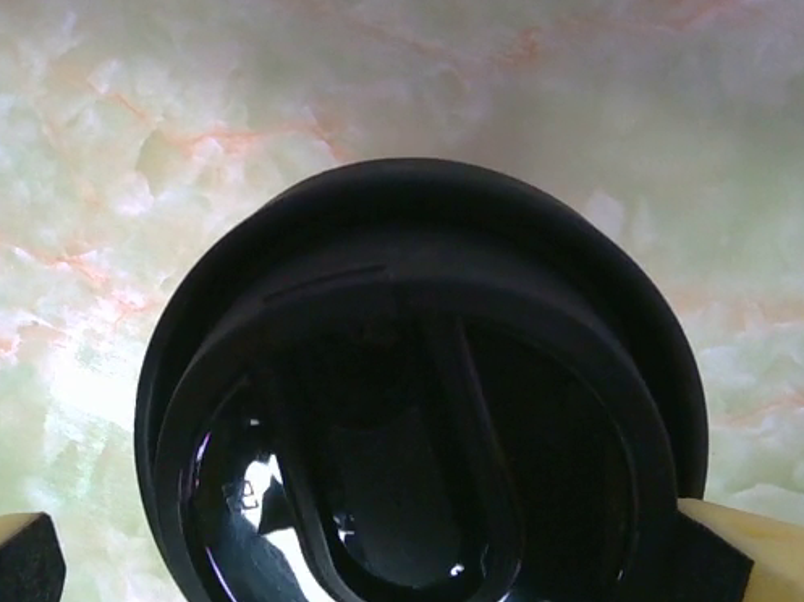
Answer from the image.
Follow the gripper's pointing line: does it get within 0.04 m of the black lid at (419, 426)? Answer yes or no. Yes
